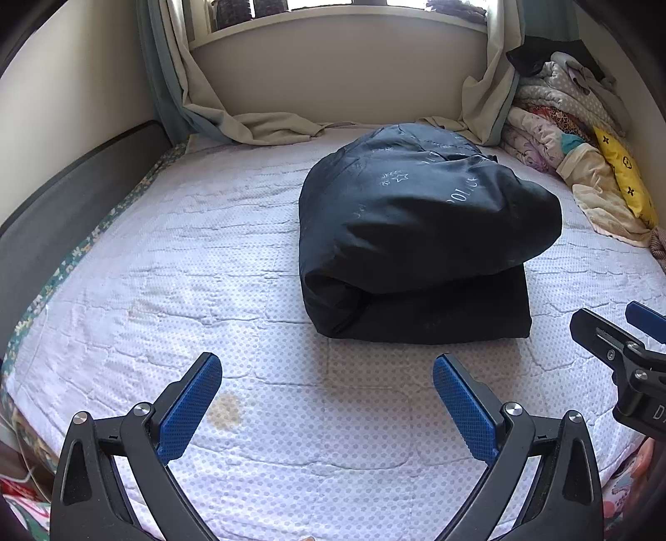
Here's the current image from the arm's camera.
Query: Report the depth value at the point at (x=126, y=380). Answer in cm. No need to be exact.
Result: Looks like 21 cm.
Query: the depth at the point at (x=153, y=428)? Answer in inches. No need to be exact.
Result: 2 in from the camera.
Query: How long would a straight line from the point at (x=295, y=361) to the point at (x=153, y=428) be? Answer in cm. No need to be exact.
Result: ~18 cm
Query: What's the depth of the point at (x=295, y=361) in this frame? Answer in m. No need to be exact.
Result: The camera is 0.23 m from the point at (x=295, y=361).
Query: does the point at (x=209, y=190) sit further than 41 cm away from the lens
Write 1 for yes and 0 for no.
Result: 1
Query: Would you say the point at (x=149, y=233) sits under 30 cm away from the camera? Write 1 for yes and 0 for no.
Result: 0
